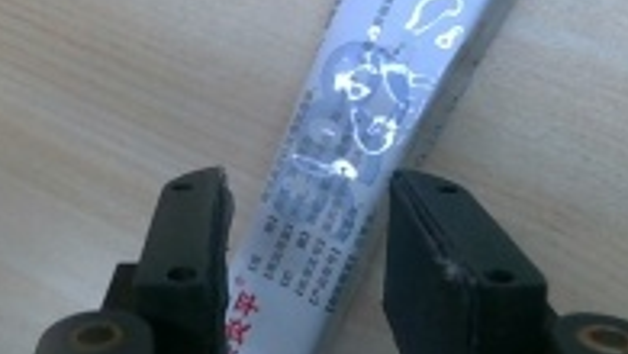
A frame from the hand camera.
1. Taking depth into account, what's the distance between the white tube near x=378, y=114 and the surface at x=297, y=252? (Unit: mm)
27mm
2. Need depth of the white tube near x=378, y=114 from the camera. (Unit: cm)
12cm
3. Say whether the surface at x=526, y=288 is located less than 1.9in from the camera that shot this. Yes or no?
no
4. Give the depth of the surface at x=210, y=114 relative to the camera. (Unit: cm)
14cm
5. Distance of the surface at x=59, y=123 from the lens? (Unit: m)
0.14m
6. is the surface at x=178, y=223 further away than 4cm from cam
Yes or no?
yes
